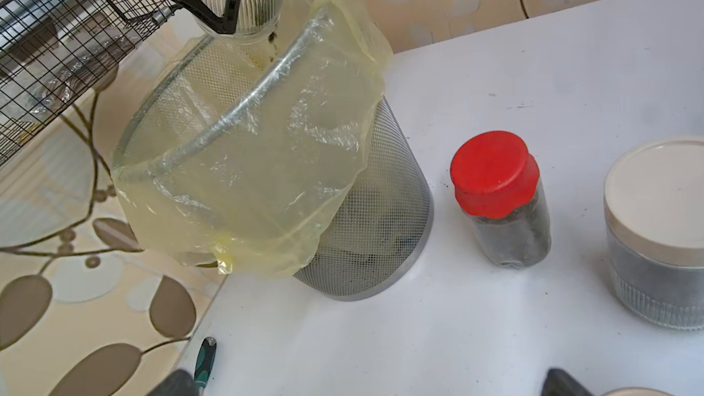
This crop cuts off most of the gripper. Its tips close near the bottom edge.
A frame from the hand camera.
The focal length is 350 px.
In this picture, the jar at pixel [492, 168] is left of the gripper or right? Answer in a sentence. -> In this image, the jar at pixel [492, 168] sits on the gripper's right.
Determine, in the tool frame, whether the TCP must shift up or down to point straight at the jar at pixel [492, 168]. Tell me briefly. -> Shift down.
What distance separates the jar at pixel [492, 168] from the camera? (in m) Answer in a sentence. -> The estimated depth of the jar at pixel [492, 168] from the camera is 0.282 metres.
